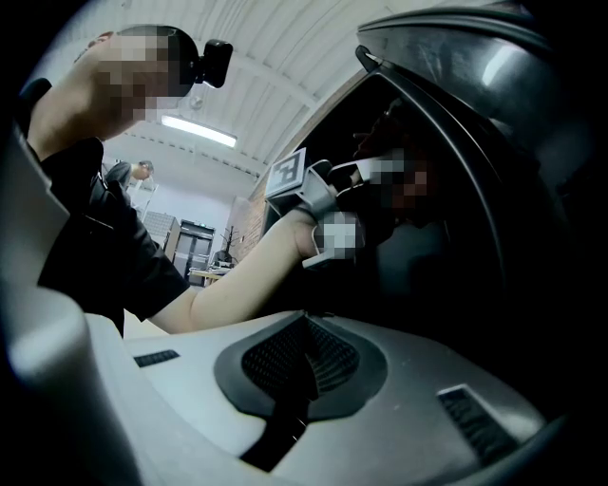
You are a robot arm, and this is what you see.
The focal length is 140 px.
[request] The point at (338, 239) and the point at (270, 141): which one is nearer to the camera? Answer in a sentence.
[reply] The point at (338, 239) is closer to the camera.
[request] Estimate the distance from the camera to the point at (316, 238). Tell me briefly.
[reply] Maybe 162 millimeters.
[request] Which has the lower depth value, the point at (336, 231) or the point at (209, 167)? Tell me briefly.
[reply] Closer: the point at (336, 231)
[request] Can you tell how far the point at (255, 180) is from the camera? Tell me briefly.
[reply] 2781 millimeters from the camera.
[request] What is the distance between the camera and the point at (292, 161)? Answer in a sentence.
[reply] That's 173 millimeters.
[request] Measure the straight-line distance from the point at (316, 238) to the point at (255, 180). Answer in a sentence.
[reply] I'd say 3105 millimeters.
